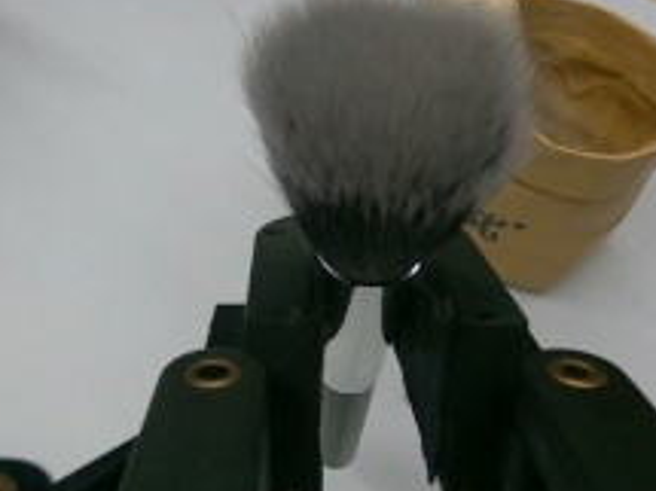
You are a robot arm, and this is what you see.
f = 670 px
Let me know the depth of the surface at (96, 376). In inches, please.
Roughly 8.9 inches.
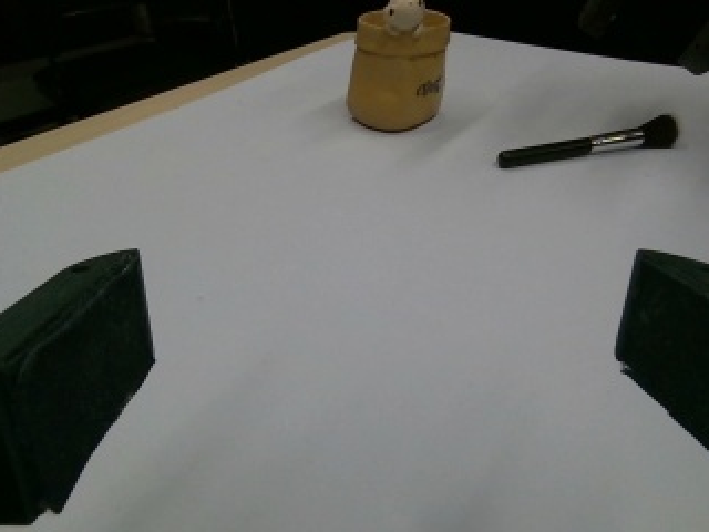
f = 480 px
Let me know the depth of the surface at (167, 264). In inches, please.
Roughly 10.4 inches.
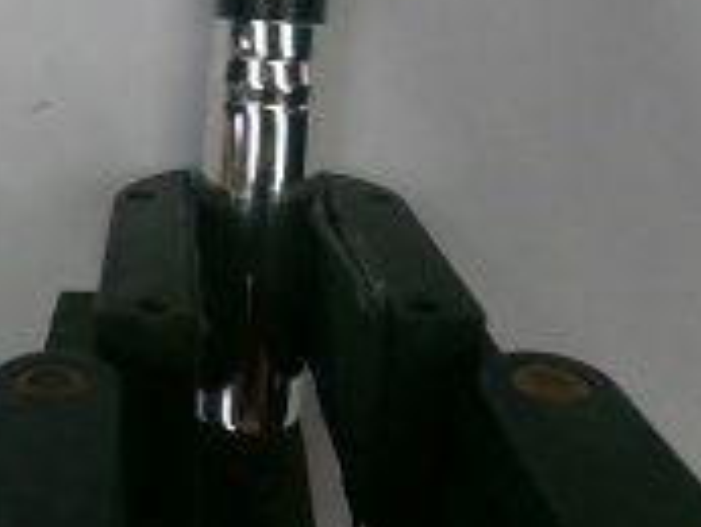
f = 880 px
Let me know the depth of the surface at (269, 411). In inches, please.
Roughly 3.6 inches.
